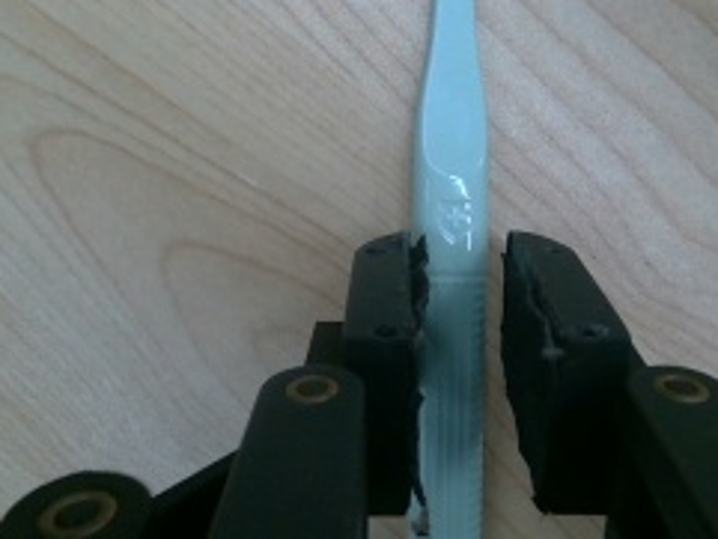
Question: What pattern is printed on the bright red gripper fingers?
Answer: The fingers are black, not red.

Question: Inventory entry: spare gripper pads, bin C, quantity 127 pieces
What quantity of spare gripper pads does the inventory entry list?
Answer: 127 pieces

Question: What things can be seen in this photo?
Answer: A light blue plastic handle, a wood-grained tabletop and a black two-fingered gripper.

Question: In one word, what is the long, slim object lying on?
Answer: Table

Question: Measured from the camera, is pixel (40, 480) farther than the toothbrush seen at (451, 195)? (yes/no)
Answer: yes

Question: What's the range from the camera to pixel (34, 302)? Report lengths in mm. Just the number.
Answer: 118

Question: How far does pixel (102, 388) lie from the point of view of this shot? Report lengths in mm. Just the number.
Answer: 119

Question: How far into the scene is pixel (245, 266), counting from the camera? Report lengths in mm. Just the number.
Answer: 115

